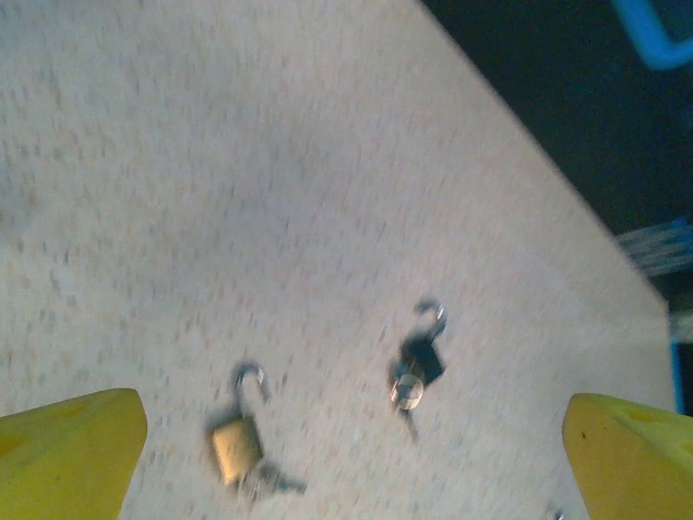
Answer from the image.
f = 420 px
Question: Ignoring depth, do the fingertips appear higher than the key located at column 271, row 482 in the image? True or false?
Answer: True.

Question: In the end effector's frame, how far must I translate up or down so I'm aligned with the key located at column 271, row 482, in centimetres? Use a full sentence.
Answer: The up/down offset of the key located at column 271, row 482 from the tool axis, in the gripper frame, is 13.8 centimetres down.

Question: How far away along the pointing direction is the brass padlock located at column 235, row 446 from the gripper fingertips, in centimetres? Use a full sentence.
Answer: Only counting the approach direction, the brass padlock located at column 235, row 446 is forward of the fingertip plane by 7.7 centimetres.

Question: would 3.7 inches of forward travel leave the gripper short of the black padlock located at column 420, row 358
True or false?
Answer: true

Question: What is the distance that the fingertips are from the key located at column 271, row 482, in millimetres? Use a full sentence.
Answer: Right now, the key located at column 271, row 482 is 165 millimetres from the gripper tips.

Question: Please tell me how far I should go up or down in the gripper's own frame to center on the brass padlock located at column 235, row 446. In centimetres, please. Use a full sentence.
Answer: The TCP, moving up or down in the gripper's own frame to center on the brass padlock located at column 235, row 446, needs to go 10.8 centimetres down.

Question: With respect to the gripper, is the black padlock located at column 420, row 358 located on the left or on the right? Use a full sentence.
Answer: Relative to my fingers, the black padlock located at column 420, row 358 is on my right.

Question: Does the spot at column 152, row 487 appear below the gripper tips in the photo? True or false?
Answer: True.

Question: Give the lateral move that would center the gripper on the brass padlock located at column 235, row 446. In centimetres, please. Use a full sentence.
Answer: The horizontal offset in the image from the tool tip to the brass padlock located at column 235, row 446 is 5.9 centimetres left.

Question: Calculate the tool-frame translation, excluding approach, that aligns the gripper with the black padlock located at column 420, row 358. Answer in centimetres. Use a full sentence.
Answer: Aligning the claw with the black padlock located at column 420, row 358 in the gripper's own frame takes 4.9 centimetres right and 13.0 centimetres down.

